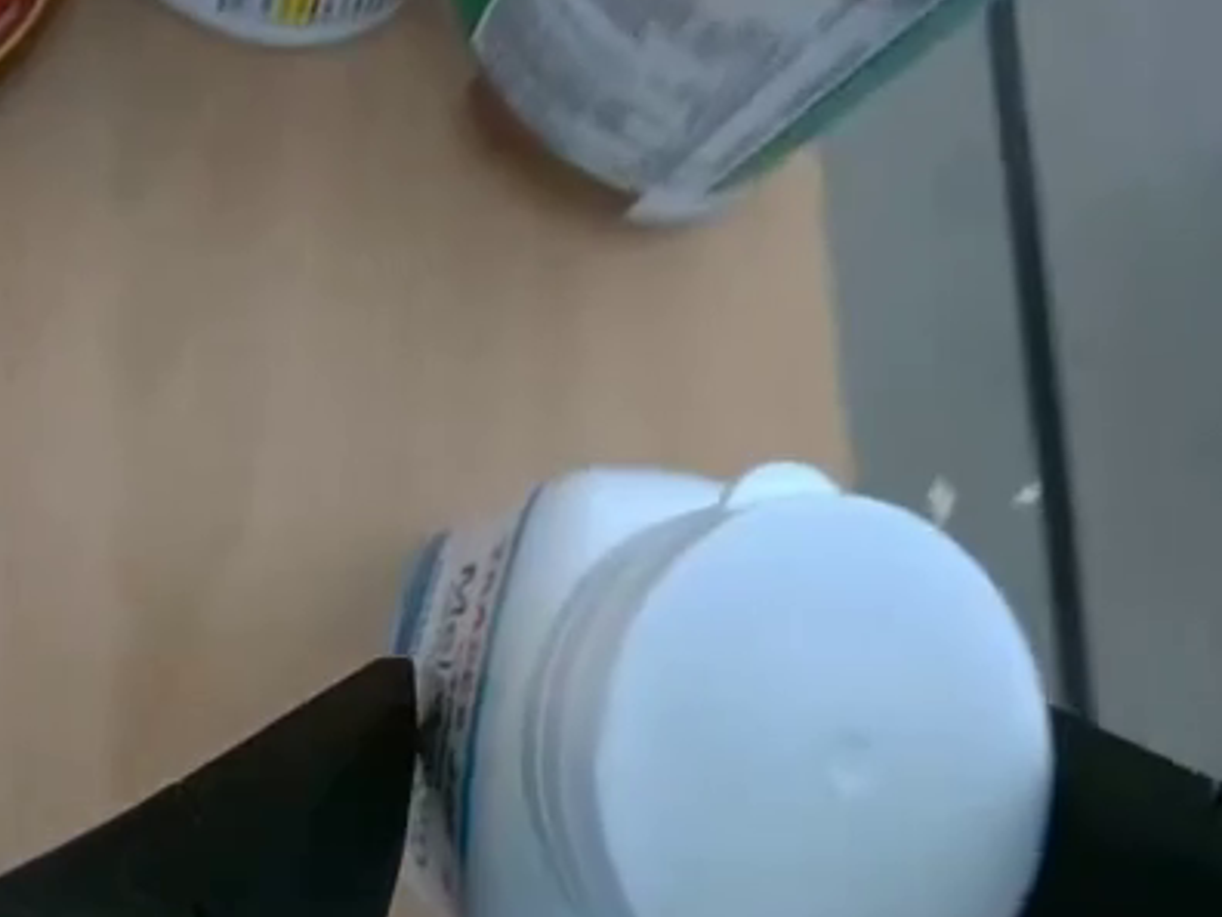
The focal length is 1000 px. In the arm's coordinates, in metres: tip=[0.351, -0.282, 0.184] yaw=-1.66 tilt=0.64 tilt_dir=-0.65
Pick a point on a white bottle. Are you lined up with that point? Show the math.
White bottle: pixel (729, 807)
Spot straight below the gripper: (655, 693)
Offset right in the picture ~ -0.012 m, after correcting for the viewing angle (in raw pixels, the point is right of the landing spot)
Offset up in the picture ~ -0.008 m
Picture right, in the arm's axes = (cos(yaw), sin(yaw)) = (cos(-1.66), sin(-1.66)) = (-0.089, -0.996)
Picture up, in the arm's axes = (-sin(yaw), cos(yaw)) = (0.996, -0.089)
Move = offset right * picture right + offset up * picture up = -0.012 * (-0.089, -0.996) + (-0.008) * (0.996, -0.089) = (-0.007, 0.013) m
Goal = tip + move = (0.351, -0.282) + (-0.007, 0.013) = (0.344, -0.269) m
Distance to move = sqrt((-0.007)**2 + 0.013**2) = 0.015 m
Lined up (within 0.02 m)? 0.015 < 0.02, so yes
